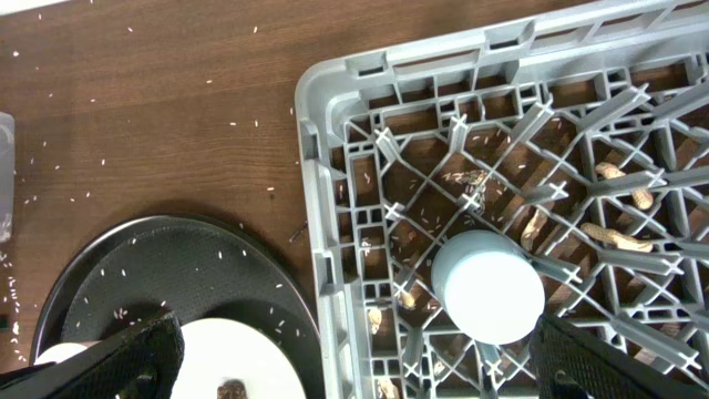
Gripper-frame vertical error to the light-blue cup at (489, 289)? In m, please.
down: 0.066

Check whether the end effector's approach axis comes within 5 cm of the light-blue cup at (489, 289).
nope

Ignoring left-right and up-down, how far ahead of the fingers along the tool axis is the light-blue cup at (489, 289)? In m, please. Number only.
0.100

